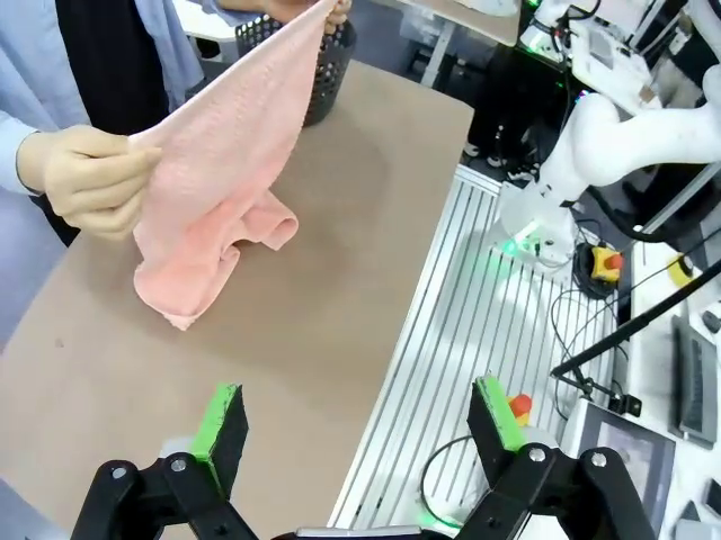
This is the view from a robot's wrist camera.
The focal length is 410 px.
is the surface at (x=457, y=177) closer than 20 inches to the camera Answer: no
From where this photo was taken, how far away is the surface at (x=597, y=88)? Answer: approximately 58.7 inches
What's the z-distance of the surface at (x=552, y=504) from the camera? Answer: approximately 3.8 inches
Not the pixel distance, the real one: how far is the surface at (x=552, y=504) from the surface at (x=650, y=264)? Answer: approximately 47.7 inches
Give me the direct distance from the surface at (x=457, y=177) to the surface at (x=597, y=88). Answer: approximately 43.3 inches
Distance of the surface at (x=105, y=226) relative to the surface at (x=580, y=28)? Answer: approximately 102.0 inches
